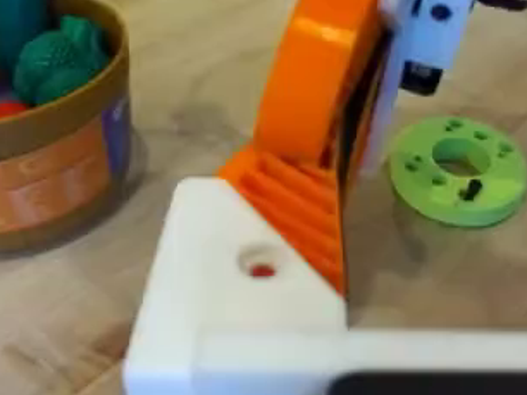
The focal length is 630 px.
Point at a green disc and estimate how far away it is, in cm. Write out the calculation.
Position in the image: (458, 171)
Endpoints: (393, 150), (523, 193)
Size in the image = √((523 - 393)² + (193 - 150)²) = 137 px
True size ≈ 8.6 cm
Distance from the camera = focal length · true size / size in the image = 630 · 8.6 / 137 = 39.5 cm
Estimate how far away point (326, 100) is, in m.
0.137
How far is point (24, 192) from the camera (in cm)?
31.2
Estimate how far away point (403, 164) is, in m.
0.399
